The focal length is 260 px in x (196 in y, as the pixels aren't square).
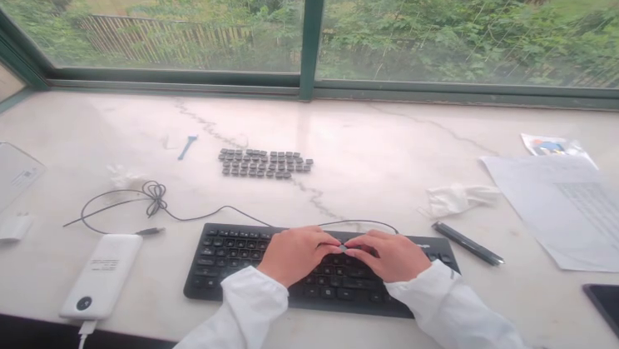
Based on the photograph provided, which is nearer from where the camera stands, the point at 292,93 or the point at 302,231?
the point at 302,231

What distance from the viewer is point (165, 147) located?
24.41 inches

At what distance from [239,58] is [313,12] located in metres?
6.51

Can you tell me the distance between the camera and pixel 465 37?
144.30 inches

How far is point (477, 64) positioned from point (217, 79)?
13.948 feet

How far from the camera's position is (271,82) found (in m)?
1.01

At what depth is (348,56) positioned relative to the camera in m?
4.20

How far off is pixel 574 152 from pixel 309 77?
67.8cm

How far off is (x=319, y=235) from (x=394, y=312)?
174 mm

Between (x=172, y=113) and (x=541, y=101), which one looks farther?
(x=541, y=101)

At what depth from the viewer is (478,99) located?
2.571ft

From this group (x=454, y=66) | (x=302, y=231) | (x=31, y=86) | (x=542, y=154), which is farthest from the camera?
(x=454, y=66)

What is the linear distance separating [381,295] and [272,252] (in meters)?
0.18

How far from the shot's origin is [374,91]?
0.77 m

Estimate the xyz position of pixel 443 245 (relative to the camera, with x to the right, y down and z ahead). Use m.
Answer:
(0.222, 0.153, 0.498)

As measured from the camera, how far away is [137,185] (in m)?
0.53

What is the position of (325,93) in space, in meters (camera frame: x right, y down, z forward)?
(0.046, -0.334, 0.780)

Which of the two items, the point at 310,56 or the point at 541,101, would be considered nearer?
the point at 310,56

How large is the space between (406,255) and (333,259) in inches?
4.91

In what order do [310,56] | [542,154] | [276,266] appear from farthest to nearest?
1. [542,154]
2. [310,56]
3. [276,266]

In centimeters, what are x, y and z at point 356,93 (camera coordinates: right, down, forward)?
(13.8, -32.8, 77.5)

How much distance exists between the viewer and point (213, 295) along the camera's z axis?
0.42 metres

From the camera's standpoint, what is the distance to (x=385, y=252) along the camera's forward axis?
401 mm
